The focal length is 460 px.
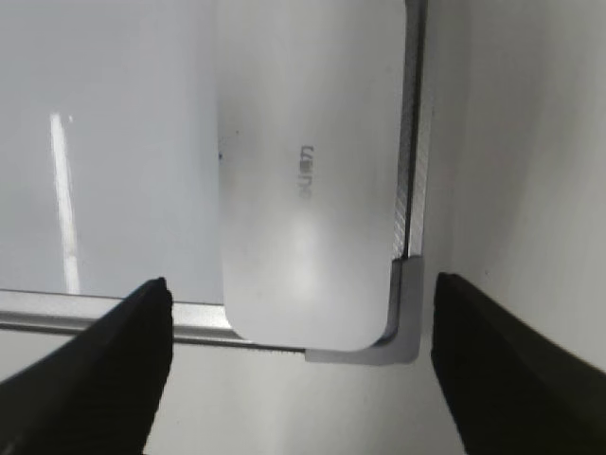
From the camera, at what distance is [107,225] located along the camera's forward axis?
8.18 inches

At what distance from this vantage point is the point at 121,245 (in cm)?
20.9

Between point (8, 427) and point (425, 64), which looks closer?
point (8, 427)

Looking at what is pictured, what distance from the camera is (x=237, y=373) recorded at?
8.88 inches

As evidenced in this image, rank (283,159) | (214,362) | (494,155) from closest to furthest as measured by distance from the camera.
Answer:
(283,159) < (494,155) < (214,362)

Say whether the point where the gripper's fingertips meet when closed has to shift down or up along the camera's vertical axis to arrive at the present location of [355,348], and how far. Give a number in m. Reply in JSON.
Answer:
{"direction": "down", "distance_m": 0.028}

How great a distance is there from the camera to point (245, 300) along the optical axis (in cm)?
18.1

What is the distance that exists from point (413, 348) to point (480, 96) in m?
0.108

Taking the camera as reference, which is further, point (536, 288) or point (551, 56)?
point (536, 288)

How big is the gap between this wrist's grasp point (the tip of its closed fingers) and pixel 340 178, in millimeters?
61

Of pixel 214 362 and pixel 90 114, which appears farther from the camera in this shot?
pixel 214 362

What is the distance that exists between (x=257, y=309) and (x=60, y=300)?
0.330 ft

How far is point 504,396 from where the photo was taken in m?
0.082

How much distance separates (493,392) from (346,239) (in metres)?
0.091

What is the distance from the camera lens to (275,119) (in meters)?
0.165

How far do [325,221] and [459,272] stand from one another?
0.238ft

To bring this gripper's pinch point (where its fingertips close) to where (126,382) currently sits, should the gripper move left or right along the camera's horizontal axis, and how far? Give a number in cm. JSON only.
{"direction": "left", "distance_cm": 3.4}

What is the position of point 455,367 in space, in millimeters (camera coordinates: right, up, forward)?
(33, -35, 104)

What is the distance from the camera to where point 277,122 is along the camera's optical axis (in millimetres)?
165

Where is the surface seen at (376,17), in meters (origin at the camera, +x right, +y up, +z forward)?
(0.024, 0.065, 0.157)

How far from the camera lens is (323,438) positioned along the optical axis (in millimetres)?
229

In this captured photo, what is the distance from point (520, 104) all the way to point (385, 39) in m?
0.067

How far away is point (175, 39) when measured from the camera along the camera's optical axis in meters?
0.188

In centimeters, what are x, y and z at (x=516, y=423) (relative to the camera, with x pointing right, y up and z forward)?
(3.5, -3.5, 7.7)

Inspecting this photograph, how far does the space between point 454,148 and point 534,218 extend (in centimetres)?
4.5

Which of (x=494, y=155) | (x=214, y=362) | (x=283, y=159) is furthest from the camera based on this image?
(x=214, y=362)

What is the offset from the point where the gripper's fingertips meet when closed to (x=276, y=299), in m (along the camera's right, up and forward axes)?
(-0.010, -0.009, 0.060)
